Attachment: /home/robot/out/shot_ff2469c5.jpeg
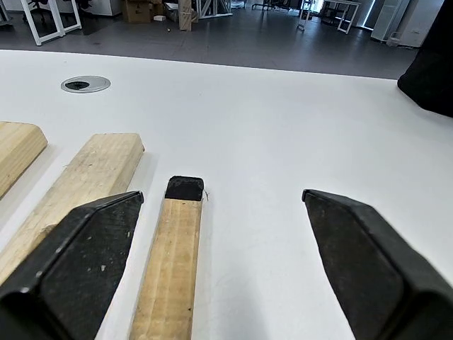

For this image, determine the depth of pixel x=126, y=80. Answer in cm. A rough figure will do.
Approximately 30 cm.
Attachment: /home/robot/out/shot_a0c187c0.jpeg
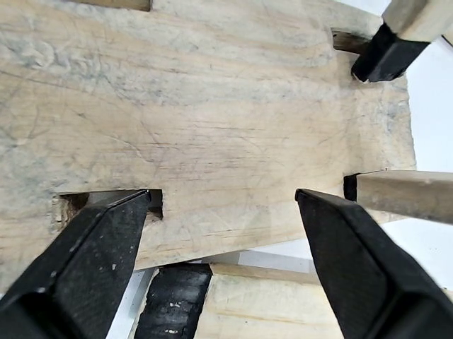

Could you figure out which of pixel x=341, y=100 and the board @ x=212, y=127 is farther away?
The more distant is pixel x=341, y=100.
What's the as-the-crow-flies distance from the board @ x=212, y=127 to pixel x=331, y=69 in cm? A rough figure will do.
Approximately 9 cm.
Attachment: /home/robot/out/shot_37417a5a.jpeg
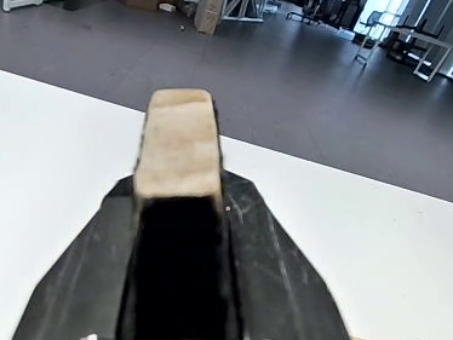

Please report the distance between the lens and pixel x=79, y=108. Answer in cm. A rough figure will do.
Estimated at 38 cm.
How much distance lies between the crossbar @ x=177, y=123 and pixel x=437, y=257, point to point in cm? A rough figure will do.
Best guess: 37 cm.
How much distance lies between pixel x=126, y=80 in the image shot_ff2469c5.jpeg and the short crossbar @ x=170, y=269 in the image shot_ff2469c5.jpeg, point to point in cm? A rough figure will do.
Close to 29 cm.
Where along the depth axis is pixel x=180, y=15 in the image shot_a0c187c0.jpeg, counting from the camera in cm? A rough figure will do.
Somewhere near 11 cm.
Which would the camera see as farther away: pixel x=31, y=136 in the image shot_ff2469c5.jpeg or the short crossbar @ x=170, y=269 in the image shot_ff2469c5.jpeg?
Pixel x=31, y=136 in the image shot_ff2469c5.jpeg is farther.
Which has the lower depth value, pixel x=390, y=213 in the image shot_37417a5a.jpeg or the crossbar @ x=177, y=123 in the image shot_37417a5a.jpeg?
Closer: the crossbar @ x=177, y=123 in the image shot_37417a5a.jpeg
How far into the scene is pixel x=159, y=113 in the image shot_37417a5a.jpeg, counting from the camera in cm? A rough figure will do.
About 8 cm.
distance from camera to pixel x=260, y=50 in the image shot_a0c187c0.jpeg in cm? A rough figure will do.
Depth: 12 cm.
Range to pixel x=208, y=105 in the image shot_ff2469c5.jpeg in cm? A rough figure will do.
27 cm.
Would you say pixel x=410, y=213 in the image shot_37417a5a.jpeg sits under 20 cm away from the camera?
no
